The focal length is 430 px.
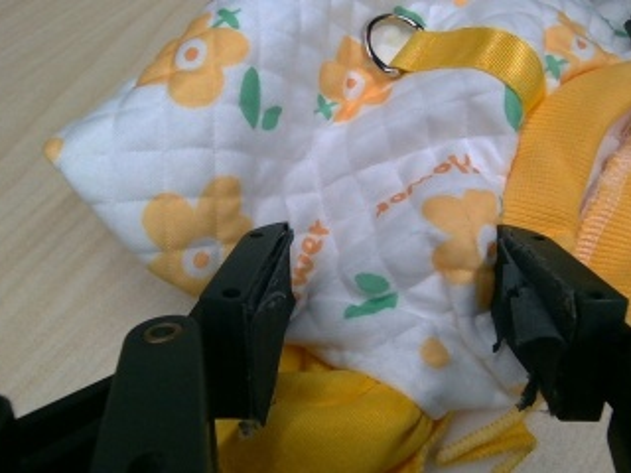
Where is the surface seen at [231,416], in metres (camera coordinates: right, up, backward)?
(-0.014, -0.030, -0.072)

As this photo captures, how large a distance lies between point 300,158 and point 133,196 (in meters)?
0.040

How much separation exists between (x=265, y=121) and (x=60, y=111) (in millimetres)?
100

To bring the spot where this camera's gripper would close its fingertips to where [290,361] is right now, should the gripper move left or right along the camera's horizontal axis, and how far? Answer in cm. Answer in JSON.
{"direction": "left", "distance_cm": 2.6}

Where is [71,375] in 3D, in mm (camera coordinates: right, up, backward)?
(-64, -37, -120)

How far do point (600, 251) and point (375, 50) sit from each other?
8.4 centimetres

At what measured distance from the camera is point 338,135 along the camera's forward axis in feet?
0.372

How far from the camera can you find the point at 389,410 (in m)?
0.081

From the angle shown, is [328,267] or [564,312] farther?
[328,267]

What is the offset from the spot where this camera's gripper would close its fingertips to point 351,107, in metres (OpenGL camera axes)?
(-0.010, 0.044, -0.008)

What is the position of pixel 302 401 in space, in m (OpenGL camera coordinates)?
(-0.002, -0.033, -0.086)

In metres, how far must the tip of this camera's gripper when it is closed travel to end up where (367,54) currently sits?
0.063

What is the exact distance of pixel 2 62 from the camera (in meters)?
0.174

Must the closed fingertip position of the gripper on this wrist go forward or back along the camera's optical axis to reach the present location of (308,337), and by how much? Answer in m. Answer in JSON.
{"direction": "back", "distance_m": 0.018}

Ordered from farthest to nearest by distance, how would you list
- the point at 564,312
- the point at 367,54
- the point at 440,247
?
the point at 367,54
the point at 440,247
the point at 564,312

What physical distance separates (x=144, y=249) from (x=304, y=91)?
5.5 cm

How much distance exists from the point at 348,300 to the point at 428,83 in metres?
0.057

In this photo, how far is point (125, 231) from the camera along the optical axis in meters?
0.097

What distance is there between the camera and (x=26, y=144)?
0.155 m

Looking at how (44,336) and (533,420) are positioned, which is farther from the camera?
(44,336)

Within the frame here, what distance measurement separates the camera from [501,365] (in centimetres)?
8.1

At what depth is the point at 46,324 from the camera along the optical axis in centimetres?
12.7

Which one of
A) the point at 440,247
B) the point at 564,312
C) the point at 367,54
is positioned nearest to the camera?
the point at 564,312

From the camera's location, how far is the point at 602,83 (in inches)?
3.97

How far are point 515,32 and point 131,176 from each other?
10.1 centimetres

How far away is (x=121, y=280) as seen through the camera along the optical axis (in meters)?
0.131

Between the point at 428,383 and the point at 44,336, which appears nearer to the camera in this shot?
the point at 428,383
